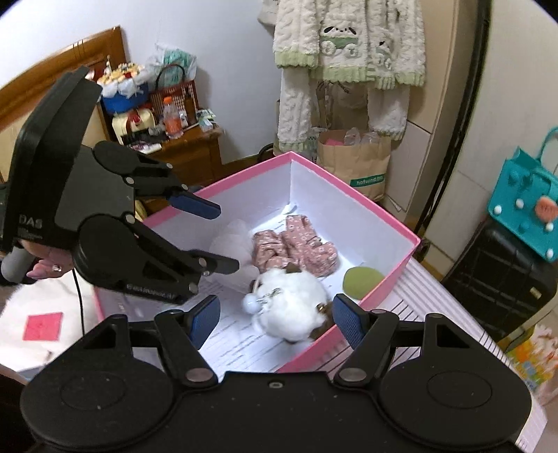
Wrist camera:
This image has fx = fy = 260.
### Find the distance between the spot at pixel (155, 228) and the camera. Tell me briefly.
Close to 0.271 metres.

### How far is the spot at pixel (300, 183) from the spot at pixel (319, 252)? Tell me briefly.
~0.104 metres

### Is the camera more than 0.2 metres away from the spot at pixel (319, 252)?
yes

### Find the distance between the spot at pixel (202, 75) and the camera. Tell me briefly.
1.047 metres.

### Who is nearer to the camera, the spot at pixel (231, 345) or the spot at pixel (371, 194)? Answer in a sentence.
The spot at pixel (231, 345) is closest.

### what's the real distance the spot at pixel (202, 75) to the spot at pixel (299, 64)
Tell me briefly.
Around 0.676 metres, point to point.

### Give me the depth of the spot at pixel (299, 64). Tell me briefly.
About 0.619 metres from the camera.

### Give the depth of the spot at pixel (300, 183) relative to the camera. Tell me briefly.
Approximately 0.352 metres.

